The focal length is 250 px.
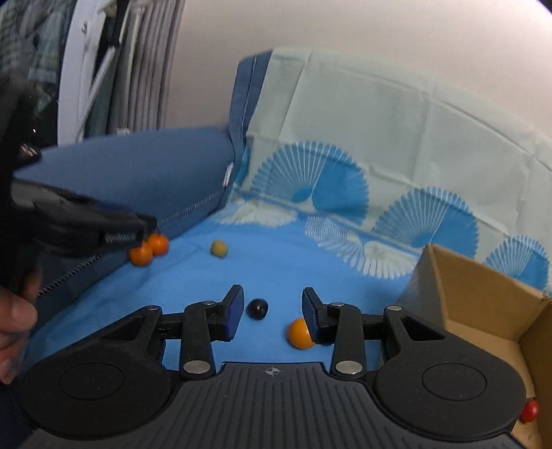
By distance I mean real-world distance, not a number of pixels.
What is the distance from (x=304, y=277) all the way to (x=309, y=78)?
452mm

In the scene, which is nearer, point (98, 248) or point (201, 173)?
point (98, 248)

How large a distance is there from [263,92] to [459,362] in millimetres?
657

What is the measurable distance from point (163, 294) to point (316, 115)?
48.1 cm

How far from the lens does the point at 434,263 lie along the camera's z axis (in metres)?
0.26

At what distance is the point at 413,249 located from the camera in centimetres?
53.6

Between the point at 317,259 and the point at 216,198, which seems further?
the point at 216,198

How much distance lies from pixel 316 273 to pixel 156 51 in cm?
93.9

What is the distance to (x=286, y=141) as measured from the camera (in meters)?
0.57

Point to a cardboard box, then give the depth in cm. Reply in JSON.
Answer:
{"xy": [483, 297], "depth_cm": 28.6}

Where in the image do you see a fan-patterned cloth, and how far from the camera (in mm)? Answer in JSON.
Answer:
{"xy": [276, 269], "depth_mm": 426}

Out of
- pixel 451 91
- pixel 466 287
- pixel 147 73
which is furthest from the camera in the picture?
pixel 147 73

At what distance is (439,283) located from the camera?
224 mm

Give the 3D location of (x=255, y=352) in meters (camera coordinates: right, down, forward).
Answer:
(-0.020, 0.142, 0.280)

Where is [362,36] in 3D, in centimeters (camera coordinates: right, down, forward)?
(26.4, -57.3, 56.4)

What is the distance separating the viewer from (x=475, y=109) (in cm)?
41.6

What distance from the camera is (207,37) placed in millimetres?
732

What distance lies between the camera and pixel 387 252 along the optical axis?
510 millimetres

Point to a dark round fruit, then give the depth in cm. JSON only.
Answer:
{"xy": [256, 308], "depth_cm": 32.1}

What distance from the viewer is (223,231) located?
49.1 cm
